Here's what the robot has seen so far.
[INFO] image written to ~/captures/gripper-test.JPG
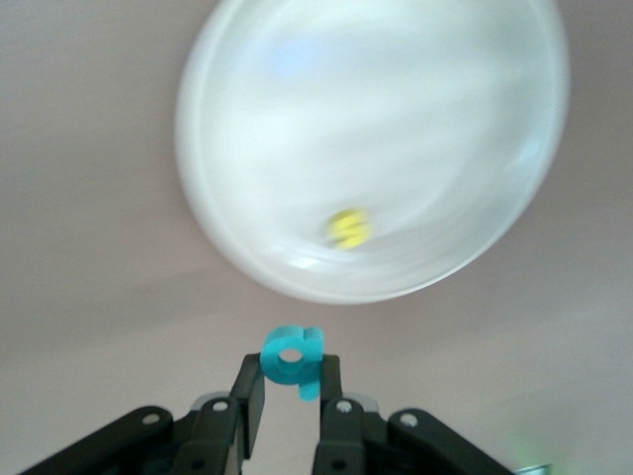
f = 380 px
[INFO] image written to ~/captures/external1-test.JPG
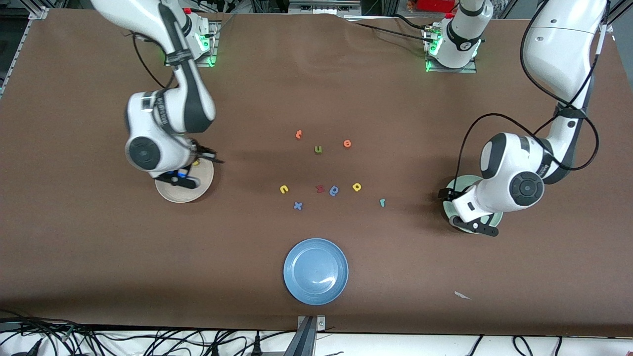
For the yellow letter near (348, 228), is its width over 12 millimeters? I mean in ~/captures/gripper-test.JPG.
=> yes
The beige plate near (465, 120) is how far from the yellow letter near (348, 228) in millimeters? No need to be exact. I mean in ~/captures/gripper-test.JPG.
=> 93 millimeters
